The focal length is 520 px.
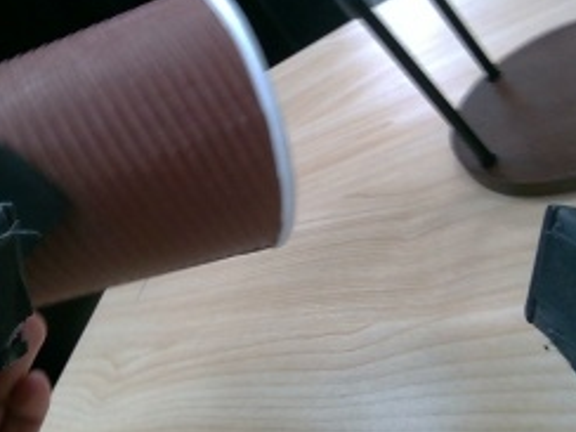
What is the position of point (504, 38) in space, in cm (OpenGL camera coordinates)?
(13.2, 11.0, -32.7)

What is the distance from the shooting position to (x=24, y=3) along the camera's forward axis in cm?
117.4

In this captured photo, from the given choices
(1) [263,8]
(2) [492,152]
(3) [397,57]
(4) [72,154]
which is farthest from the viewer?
(1) [263,8]

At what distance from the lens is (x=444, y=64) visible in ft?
1.16

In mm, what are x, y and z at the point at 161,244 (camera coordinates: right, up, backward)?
(-34, -7, -135)

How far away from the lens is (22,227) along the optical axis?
0.11 m

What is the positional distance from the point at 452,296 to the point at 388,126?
0.491ft

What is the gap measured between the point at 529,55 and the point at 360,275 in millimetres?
147

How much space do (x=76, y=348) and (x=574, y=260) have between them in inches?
17.73

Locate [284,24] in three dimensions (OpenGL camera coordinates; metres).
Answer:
(-0.012, 0.516, -1.366)

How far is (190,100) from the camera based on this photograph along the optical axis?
124 millimetres

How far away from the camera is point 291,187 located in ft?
0.47

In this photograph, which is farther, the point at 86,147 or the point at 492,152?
the point at 492,152

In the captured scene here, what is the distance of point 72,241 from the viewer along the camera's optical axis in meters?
0.12

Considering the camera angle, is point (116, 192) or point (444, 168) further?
point (444, 168)

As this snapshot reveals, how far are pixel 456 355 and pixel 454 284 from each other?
34 mm

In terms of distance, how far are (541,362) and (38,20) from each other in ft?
4.43

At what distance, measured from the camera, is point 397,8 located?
45.5cm

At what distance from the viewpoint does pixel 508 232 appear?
23.7cm

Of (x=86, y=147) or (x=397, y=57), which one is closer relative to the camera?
(x=86, y=147)

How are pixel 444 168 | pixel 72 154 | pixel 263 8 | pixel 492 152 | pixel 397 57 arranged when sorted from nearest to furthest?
pixel 72 154, pixel 397 57, pixel 492 152, pixel 444 168, pixel 263 8

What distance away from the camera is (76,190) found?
0.12 meters
